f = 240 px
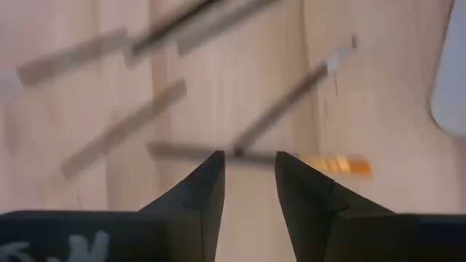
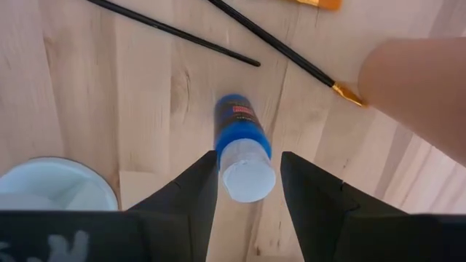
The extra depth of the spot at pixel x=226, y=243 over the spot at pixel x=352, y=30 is 8.6 cm.
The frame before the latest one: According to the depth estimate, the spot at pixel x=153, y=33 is 21.3 cm from the camera.
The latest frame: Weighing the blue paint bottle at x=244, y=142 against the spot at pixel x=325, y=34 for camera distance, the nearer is the blue paint bottle at x=244, y=142.
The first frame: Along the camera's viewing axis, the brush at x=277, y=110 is 20.3 cm out.
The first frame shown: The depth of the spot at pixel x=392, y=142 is 19.7 cm.
